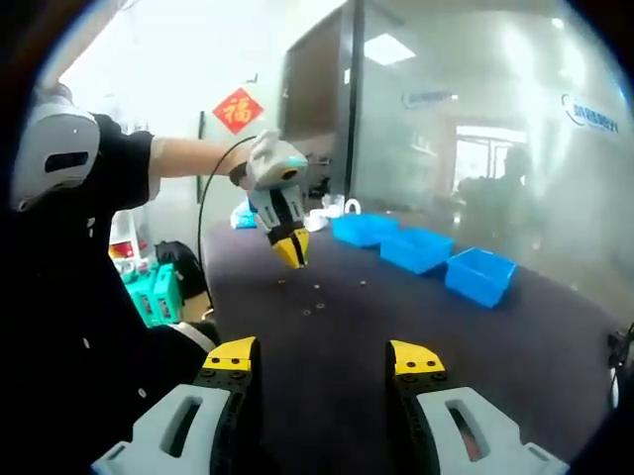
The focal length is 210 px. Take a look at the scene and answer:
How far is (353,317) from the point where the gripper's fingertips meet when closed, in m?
0.137

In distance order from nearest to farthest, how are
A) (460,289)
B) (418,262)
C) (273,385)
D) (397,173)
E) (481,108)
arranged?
(273,385) → (460,289) → (418,262) → (481,108) → (397,173)

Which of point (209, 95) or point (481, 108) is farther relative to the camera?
point (209, 95)

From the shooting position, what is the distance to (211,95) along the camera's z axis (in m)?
1.236

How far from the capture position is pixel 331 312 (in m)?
0.267

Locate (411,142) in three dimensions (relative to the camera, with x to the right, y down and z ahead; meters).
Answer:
(0.326, -0.392, 0.699)

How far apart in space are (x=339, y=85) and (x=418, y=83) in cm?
50.3

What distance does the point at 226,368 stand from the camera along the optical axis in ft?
0.236

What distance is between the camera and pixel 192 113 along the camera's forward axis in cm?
122.5

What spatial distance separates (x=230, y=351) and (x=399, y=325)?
21.3 centimetres

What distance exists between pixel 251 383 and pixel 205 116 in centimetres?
193.1

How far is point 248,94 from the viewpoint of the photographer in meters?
1.378

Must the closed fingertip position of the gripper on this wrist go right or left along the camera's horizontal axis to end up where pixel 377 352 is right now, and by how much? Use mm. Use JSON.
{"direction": "right", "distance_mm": 42}

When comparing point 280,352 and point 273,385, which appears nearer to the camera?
point 273,385

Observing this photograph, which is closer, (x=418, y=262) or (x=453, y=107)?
(x=418, y=262)

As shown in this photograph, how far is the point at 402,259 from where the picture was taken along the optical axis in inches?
15.88

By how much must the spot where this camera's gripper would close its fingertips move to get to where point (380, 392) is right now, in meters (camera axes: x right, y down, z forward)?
(0.037, 0.078, 0.022)

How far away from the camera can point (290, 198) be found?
324 millimetres

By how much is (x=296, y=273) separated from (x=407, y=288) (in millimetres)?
191

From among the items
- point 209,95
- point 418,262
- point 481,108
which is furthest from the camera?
point 209,95

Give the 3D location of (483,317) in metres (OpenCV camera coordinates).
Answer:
(0.233, 0.109, 0.234)

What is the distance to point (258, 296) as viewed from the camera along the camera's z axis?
0.952 ft

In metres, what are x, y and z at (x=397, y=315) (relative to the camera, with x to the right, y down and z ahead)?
(0.094, 0.095, 0.258)

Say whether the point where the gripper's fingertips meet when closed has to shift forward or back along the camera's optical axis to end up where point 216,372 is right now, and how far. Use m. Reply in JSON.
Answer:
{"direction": "back", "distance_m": 0.060}

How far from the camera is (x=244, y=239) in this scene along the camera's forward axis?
1.696 ft

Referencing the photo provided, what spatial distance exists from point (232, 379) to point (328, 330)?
0.588 feet

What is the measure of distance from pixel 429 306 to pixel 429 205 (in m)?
0.538
